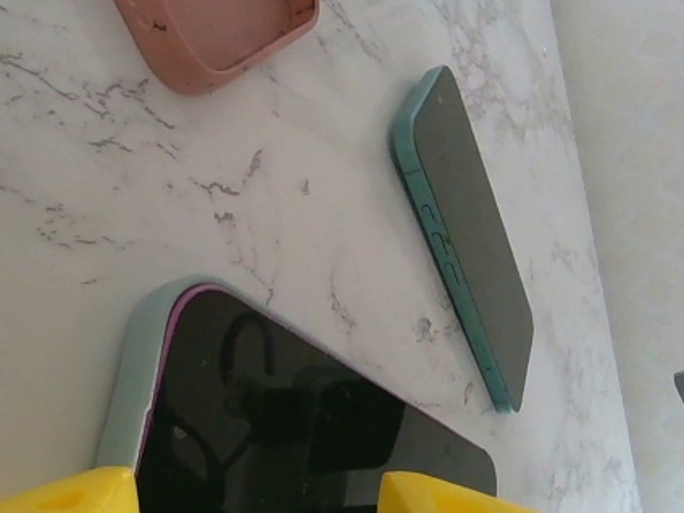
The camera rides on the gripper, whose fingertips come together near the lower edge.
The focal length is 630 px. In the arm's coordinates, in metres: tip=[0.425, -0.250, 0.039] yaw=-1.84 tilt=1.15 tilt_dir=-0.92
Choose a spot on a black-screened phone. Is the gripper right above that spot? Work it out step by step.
Black-screened phone: pixel (287, 487)
Where the gripper would land: (179, 502)
Gap right in the picture ≈ 0.031 m
Gap up in the picture ≈ 0.003 m
Picture right, in the arm's axes = (cos(yaw), sin(yaw)) = (cos(-1.84), sin(-1.84)) = (-0.266, -0.964)
Picture up, in the arm's axes = (-sin(yaw), cos(yaw)) = (0.964, -0.266)
Move = gap right * picture right + gap up * picture up = 0.031 * (-0.266, -0.964) + 0.003 * (0.964, -0.266) = (-0.005, -0.031) m
New position = tip + move = (0.425, -0.250) + (-0.005, -0.031) = (0.420, -0.281) m
Distance to move = sqrt((-0.005)^2 + (-0.031)^2) = 0.031 m
Lined up (within 0.02 m)? 0.031 >= 0.02, so no
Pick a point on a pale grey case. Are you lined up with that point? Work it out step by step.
Pale grey case: pixel (126, 399)
Where the gripper would land: (179, 502)
Gap right in the picture ≈ -0.007 m
Gap up in the picture ≈ 0.017 m
Picture right, in the arm's axes = (cos(yaw), sin(yaw)) = (cos(-1.84), sin(-1.84)) = (-0.266, -0.964)
Picture up, in the arm's axes = (-sin(yaw), cos(yaw)) = (0.964, -0.266)
Move = gap right * picture right + gap up * picture up = -0.007 * (-0.266, -0.964) + 0.017 * (0.964, -0.266) = (0.018, 0.002) m
New position = tip + move = (0.425, -0.250) + (0.018, 0.002) = (0.443, -0.248) m
Distance to move = sqrt(0.018^2 + 0.002^2) = 0.018 m
Lined up (within 0.02 m)? 0.018 < 0.02, so yes
